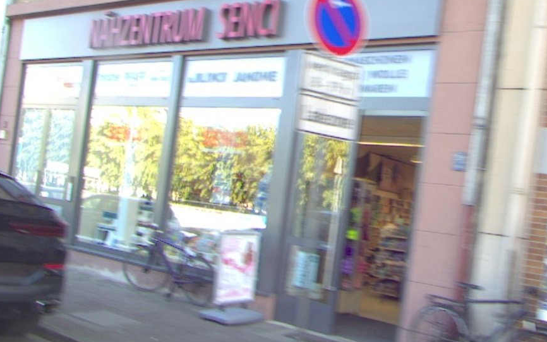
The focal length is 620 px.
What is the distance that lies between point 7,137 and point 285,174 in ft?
24.0

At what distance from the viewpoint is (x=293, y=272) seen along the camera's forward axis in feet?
28.9

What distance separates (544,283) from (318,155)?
7.27 meters

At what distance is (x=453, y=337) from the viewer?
6.31 meters

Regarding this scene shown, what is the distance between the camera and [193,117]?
13.5 m

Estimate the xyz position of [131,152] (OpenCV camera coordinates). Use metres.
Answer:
(-2.36, -0.29, 11.25)

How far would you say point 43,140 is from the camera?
41.4 feet

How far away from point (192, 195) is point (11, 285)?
7938mm

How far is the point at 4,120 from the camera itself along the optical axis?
44.6 ft

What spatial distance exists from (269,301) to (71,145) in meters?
5.50

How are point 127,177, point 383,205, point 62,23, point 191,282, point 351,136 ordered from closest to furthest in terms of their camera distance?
1. point 351,136
2. point 191,282
3. point 127,177
4. point 62,23
5. point 383,205

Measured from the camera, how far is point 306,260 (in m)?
8.08

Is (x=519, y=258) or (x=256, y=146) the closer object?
(x=519, y=258)

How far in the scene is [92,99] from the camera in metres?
11.7

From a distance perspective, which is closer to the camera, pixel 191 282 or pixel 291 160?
pixel 291 160

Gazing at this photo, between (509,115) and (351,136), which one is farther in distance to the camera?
(509,115)

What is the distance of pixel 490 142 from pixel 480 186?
0.47 m

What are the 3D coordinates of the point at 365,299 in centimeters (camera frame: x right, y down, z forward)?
(170, 228, 1128)

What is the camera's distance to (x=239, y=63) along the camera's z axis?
31.2 feet

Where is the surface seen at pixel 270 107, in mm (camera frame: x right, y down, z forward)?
(-13, -836, 8789)

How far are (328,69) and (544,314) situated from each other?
303 cm

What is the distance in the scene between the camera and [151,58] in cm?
1074

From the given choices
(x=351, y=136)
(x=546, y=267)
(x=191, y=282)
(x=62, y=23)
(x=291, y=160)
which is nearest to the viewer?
(x=351, y=136)
